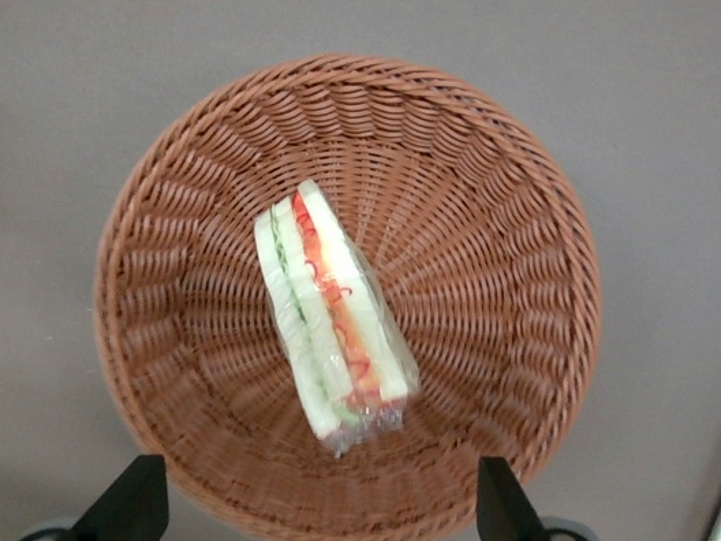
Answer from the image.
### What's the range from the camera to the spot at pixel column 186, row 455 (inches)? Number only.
12.8

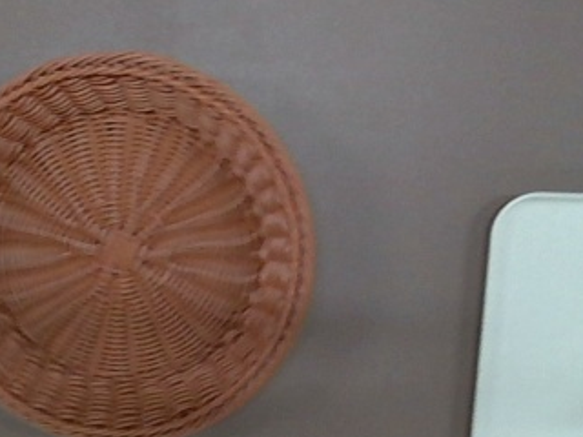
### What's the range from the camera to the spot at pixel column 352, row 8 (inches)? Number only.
22.5

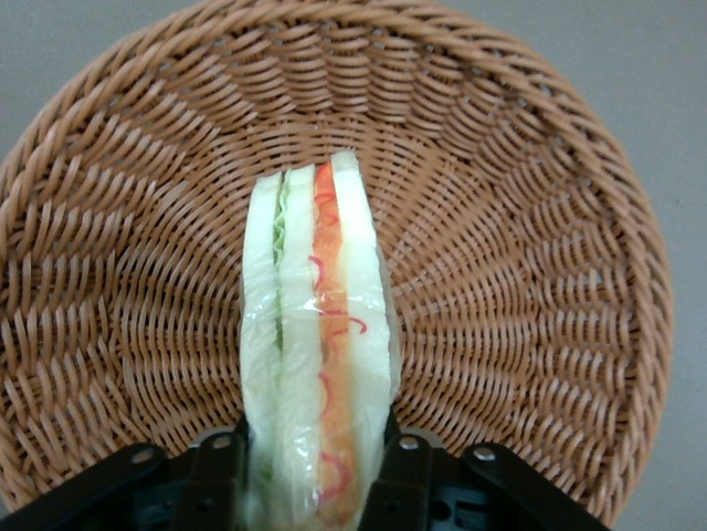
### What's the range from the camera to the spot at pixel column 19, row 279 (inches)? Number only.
7.0

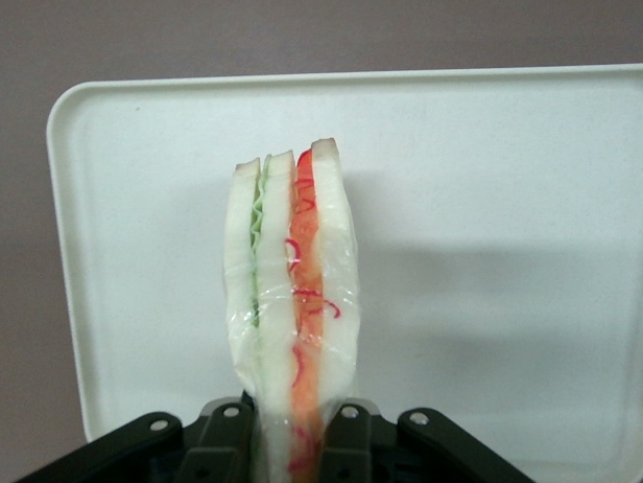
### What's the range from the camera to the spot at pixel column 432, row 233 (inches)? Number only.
9.8

